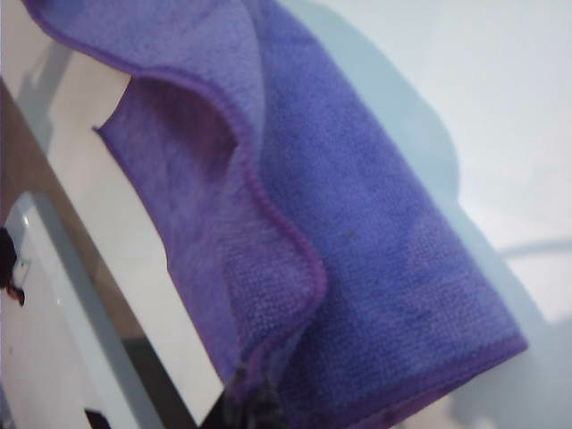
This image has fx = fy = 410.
[INFO] farther from lens, the spot at (x=106, y=259) or the spot at (x=419, y=206): The spot at (x=106, y=259).
[INFO] camera-to-spot at (x=480, y=99) distance: 17 cm.
[INFO] depth of the spot at (x=69, y=358): 39 cm.
[INFO] direct distance the spot at (x=542, y=82)–the spot at (x=419, y=206): 7 cm.
[INFO] the spot at (x=542, y=82) distance from viewpoint: 16 cm.
[INFO] the spot at (x=441, y=98) camera range: 18 cm.
[INFO] sensor-to-spot at (x=368, y=25) distance: 20 cm.
